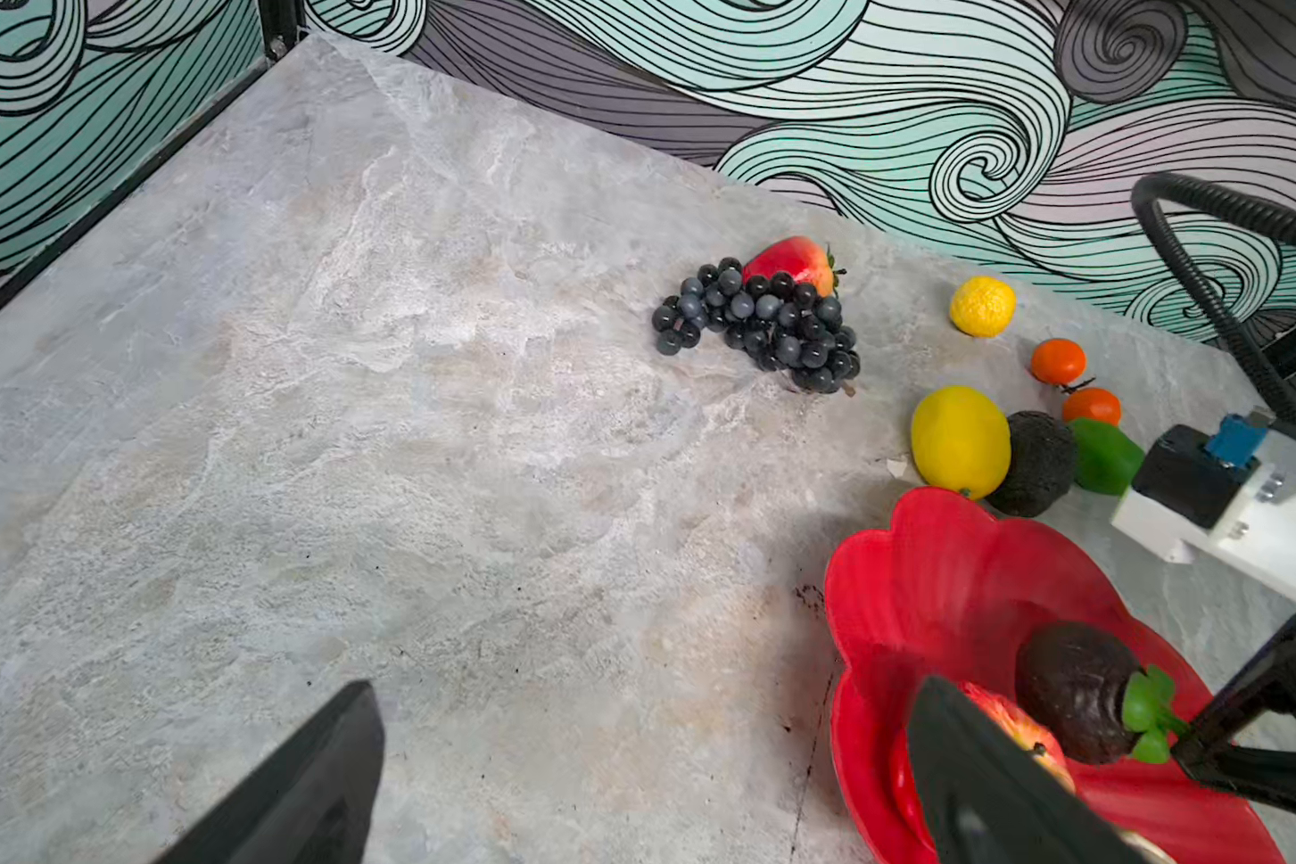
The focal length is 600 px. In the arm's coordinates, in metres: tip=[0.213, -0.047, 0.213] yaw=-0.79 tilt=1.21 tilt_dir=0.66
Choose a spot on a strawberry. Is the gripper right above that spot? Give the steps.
Strawberry: at (796, 252)
Where the gripper would land: (484, 845)
Offset right in the image: about 0.191 m
Offset up in the image: about 0.368 m
Image right, in the arm's axes = (cos(yaw), sin(yaw)) = (cos(-0.79), sin(-0.79)) = (0.704, -0.710)
Image up, in the arm's axes = (-sin(yaw), cos(yaw)) = (0.710, 0.704)
Move = offset right * image right + offset up * image up = 0.191 * (0.704, -0.710) + 0.368 * (0.710, 0.704) = (0.396, 0.123) m
New position = tip + move = (0.213, -0.047) + (0.396, 0.123) = (0.609, 0.076) m
Length of the move = sqrt(0.396^2 + 0.123^2) = 0.415 m
Lined up (within 0.02 m)? 0.415 >= 0.02, so no
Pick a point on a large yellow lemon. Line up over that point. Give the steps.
Large yellow lemon: at (957, 420)
Where the gripper would land: (484, 845)
Offset right in the image: about 0.285 m
Offset up in the image: about 0.222 m
Image right, in the arm's axes = (cos(yaw), sin(yaw)) = (cos(-0.79), sin(-0.79)) = (0.704, -0.710)
Image up, in the arm's axes = (-sin(yaw), cos(yaw)) = (0.710, 0.704)
Move = offset right * image right + offset up * image up = 0.285 * (0.704, -0.710) + 0.222 * (0.710, 0.704) = (0.358, -0.046) m
New position = tip + move = (0.213, -0.047) + (0.358, -0.046) = (0.571, -0.093) m
Length of the move = sqrt(0.358^2 + (-0.046)^2) = 0.361 m
Lined up before the move (within 0.02 m)? 0.361 >= 0.02, so no
